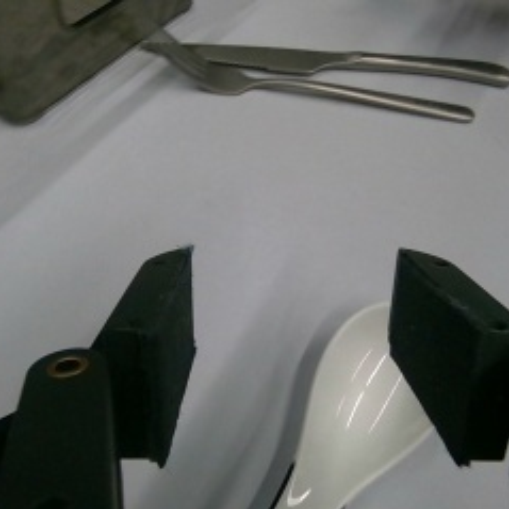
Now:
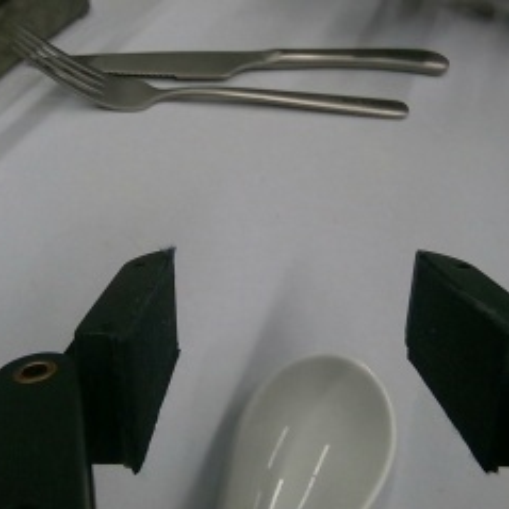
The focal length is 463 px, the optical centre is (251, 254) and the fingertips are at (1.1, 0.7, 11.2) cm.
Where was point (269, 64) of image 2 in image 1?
[350, 65]
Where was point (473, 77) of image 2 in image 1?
out of view
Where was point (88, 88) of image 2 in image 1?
[192, 71]
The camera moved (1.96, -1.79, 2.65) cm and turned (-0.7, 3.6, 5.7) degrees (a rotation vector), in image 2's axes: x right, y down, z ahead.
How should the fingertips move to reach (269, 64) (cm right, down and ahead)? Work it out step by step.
Match in image 1: (350, 65)
Lens distortion: small
Without the rotation = (350, 65) rotated by (0.7, -3.6, -5.7) degrees = (301, 53)
Disparity in x = 301 - 269 = 32 px
Pixels from centre = 301 - 251 = 50 px
Depth = (focal length × move right - pixels from centre × move ahead) / disparity = (463 × 1.96 - 50 × 2.65) / 32 = (907.48 - 132.5) / 32 = 774.98 / 32 = 24.2 cm
Right of the camera = (x - centre x) × depth / focal length = (269 - 251) × 24.2 / 463 = 0.9 cm
Down from the camera = (y - centre y) × depth / focal length = (64 - 254) × 24.2 / 463 = -9.9 cm
Offset = (right, down, depth) - fingertips = (0.9, -9.9, 24.2) - (1.1, 0.7, 11.2) = (-0.2, -10.6, 13.0) cm
Between the fingers? no
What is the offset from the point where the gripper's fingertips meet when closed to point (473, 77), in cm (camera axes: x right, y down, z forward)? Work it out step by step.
Match in image 1: out of view, so can't triangulate
Depth by eye ≈ 27.3 cm
Right of the camera ≈ 13.3 cm
Down from the camera ≈ -10.5 cm
Offset = (right, down, depth) - fingertips = (13.3, -10.5, 27.3) - (1.1, 0.7, 11.2) = (12.2, -11.2, 16.1) cm
Between the fingers? no
